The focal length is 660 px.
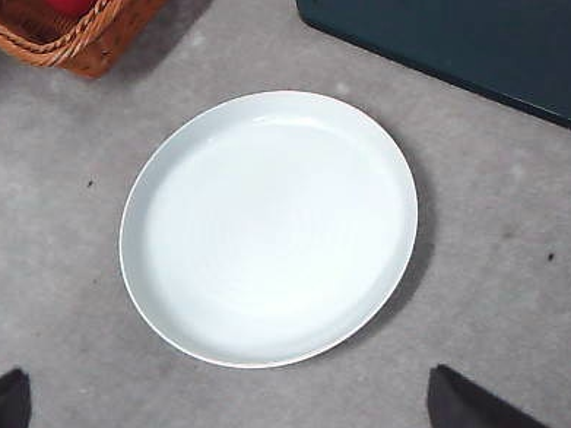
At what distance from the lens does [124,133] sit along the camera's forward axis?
0.476m

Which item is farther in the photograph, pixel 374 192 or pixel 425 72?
pixel 425 72

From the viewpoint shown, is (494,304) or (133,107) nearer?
(494,304)

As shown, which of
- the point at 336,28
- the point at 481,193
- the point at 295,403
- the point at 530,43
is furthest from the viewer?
the point at 336,28

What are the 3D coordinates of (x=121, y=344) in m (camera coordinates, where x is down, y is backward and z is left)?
(0.081, -0.403, 0.102)

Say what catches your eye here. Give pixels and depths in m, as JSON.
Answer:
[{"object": "white plate", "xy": [269, 228], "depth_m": 0.413}]

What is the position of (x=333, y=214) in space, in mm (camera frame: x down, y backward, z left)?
(0, -407, -29)

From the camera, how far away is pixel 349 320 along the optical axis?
369 millimetres

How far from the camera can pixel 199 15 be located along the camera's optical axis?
0.510 m

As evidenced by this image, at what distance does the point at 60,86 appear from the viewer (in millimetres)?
511

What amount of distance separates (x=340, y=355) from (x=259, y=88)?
0.655ft

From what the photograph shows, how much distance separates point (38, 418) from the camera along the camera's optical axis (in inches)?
15.46

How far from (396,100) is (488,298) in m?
0.143

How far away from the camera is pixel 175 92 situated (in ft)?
1.582

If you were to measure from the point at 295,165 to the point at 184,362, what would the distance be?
143mm

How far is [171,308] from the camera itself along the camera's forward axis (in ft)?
1.307

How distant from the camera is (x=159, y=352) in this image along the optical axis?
0.395 meters

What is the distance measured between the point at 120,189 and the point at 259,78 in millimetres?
126
